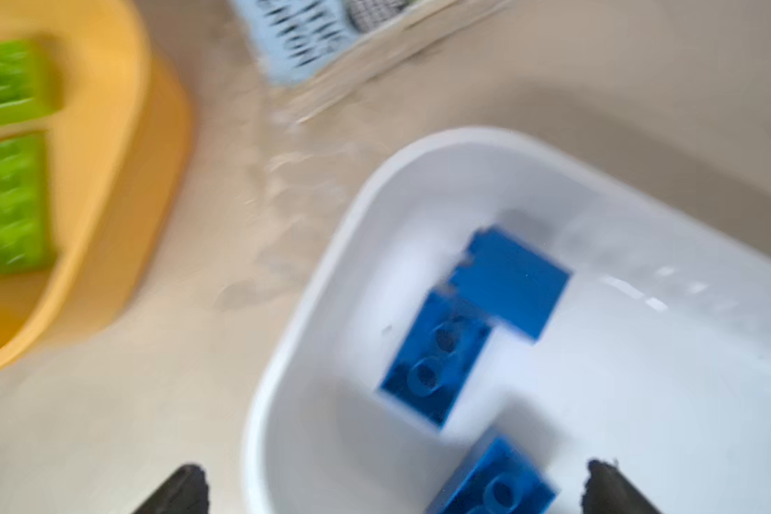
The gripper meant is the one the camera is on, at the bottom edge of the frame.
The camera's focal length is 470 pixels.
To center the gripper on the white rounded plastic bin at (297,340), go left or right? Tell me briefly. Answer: Looks like left.
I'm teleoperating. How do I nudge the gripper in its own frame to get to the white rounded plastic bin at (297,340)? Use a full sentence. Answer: Move the gripper 3.6 cm left, 2.0 cm down and 7.2 cm forward.
